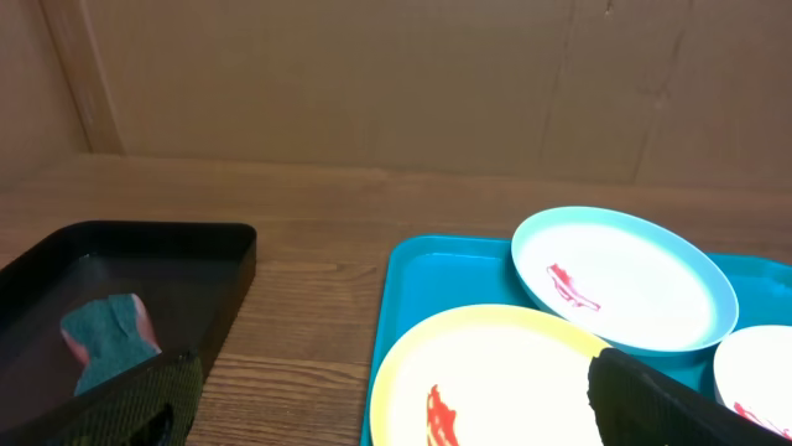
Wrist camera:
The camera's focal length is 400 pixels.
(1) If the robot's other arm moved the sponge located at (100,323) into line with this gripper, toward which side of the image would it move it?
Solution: right
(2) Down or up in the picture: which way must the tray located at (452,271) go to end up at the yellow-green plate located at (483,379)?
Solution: down
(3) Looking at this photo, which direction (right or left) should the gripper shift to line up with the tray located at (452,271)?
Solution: right
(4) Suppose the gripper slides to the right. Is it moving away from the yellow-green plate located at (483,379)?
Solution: nope
